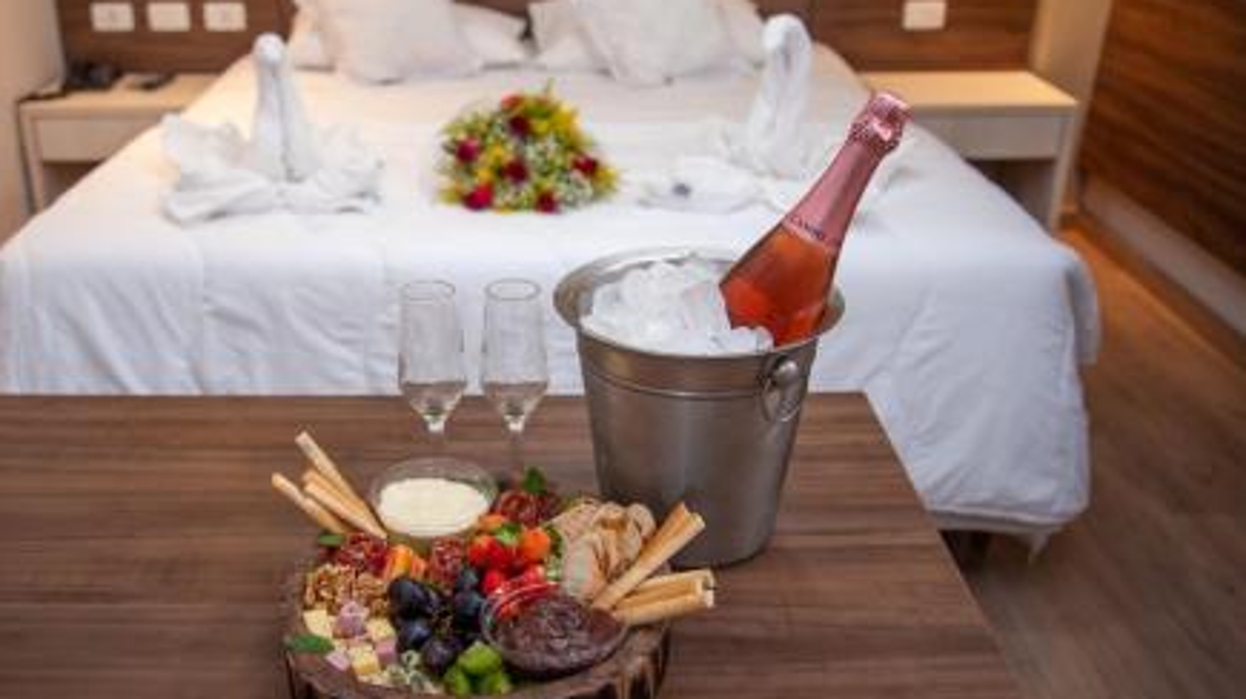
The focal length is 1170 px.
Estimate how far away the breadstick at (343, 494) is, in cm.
102.8
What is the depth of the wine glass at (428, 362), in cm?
108.4
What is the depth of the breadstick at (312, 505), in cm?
100.0
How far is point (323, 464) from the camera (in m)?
1.049
